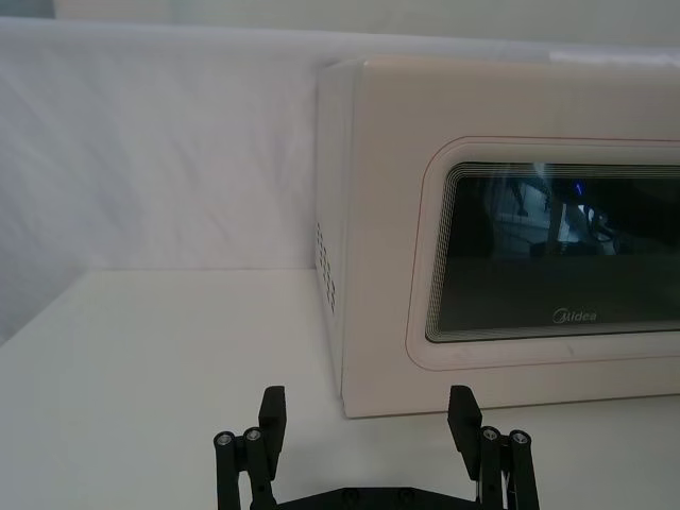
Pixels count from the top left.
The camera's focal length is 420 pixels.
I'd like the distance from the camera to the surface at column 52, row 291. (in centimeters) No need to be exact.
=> 56 centimeters
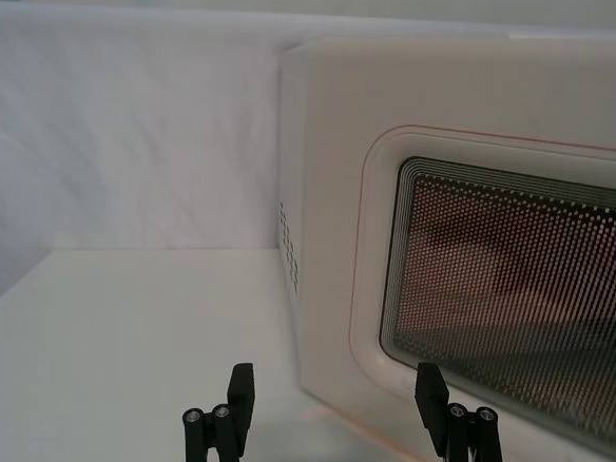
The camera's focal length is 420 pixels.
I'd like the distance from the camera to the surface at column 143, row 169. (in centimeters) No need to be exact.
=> 53 centimeters
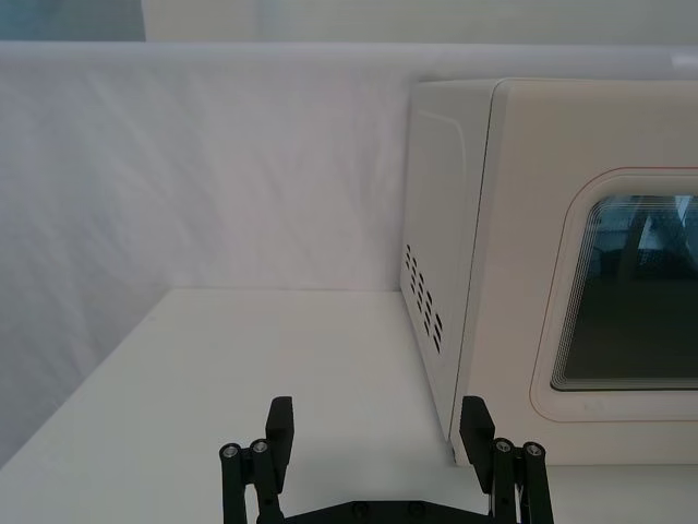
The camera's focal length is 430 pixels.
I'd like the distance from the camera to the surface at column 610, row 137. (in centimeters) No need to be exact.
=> 20 centimeters
